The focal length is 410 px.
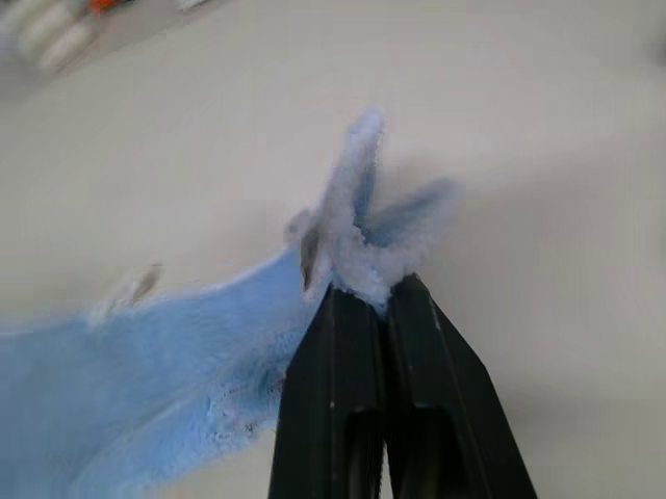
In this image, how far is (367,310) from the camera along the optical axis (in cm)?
7.0

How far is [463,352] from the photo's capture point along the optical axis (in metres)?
0.07

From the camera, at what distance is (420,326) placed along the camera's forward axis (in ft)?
0.22

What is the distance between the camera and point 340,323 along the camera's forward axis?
0.220ft

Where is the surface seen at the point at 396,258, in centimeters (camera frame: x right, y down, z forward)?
(1.3, 0.2, 7.9)

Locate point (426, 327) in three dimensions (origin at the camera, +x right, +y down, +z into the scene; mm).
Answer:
(16, 13, 68)

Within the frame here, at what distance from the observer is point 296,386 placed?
62 mm

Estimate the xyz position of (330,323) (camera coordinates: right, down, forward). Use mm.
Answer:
(0, 12, 67)

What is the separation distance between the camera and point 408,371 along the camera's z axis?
6.2cm

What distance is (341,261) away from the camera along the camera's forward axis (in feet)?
0.25

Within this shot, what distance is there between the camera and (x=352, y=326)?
2.64 inches

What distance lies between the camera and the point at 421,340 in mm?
66

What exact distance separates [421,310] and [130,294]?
0.21m
